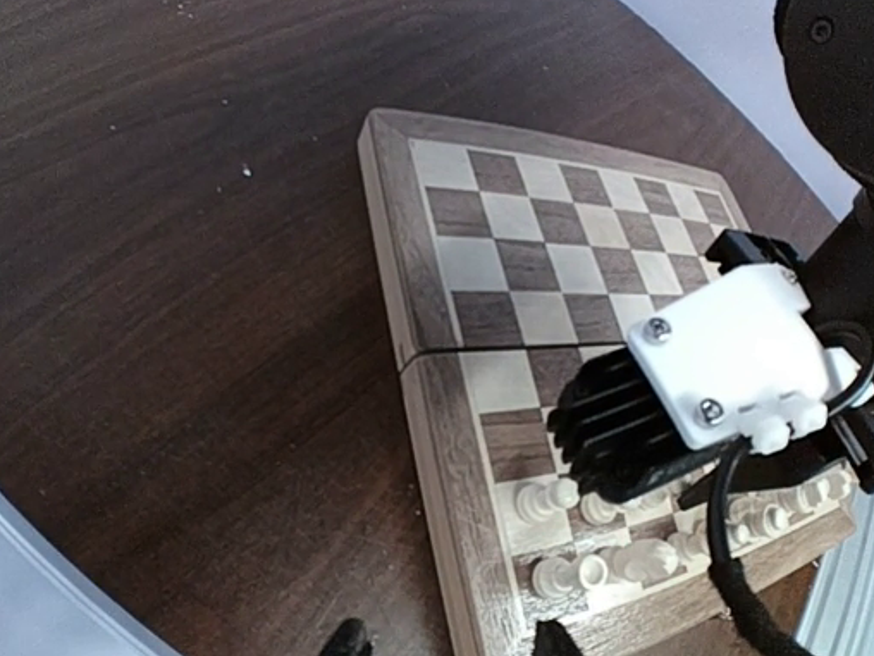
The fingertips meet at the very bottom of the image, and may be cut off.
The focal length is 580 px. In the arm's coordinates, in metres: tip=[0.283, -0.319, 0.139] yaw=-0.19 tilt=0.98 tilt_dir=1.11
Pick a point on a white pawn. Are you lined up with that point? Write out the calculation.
White pawn: at (556, 577)
Where the gripper would land if lowered vertically: (328, 638)
Offset right in the image ≈ 0.084 m
Offset up in the image ≈ 0.025 m
Image right, in the arm's axes = (cos(yaw), sin(yaw)) = (cos(-0.19), sin(-0.19)) = (0.982, -0.189)
Image up, in the arm's axes = (-sin(yaw), cos(yaw)) = (0.189, 0.982)
Move = offset right × image right + offset up × image up = 0.084 × (0.982, -0.189) + 0.025 × (0.189, 0.982) = (0.087, 0.009) m
Target = tip + move = (0.283, -0.319) + (0.087, 0.009) = (0.370, -0.310) m
Length of the move = √(0.087² + 0.009²) = 0.087 m
Lined up (within 0.02 m)? 0.087 ≥ 0.02, so no
